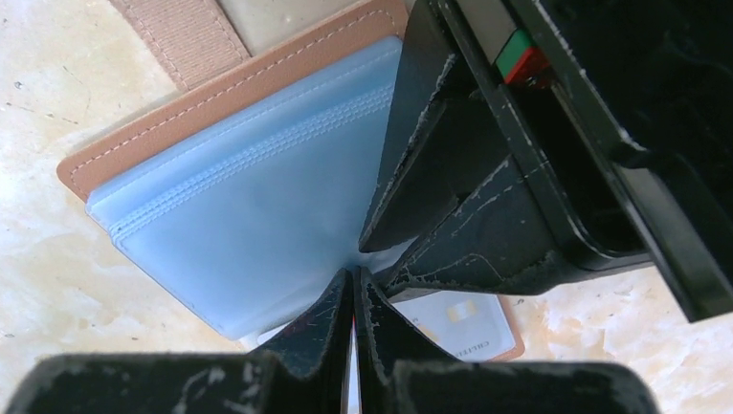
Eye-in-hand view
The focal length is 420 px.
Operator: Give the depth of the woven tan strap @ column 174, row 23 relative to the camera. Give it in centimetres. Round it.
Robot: The camera is 10 centimeters from the woven tan strap @ column 174, row 23.
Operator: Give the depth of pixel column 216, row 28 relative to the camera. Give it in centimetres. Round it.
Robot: The camera is 11 centimeters from pixel column 216, row 28.
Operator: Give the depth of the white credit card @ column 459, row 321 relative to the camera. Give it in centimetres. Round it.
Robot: The camera is 17 centimeters from the white credit card @ column 459, row 321.
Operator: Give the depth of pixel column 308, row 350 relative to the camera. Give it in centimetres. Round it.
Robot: The camera is 8 centimeters from pixel column 308, row 350.
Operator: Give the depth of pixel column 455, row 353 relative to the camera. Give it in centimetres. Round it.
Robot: The camera is 18 centimeters from pixel column 455, row 353.
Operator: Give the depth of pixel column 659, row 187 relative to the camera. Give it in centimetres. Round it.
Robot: The camera is 5 centimeters from pixel column 659, row 187.
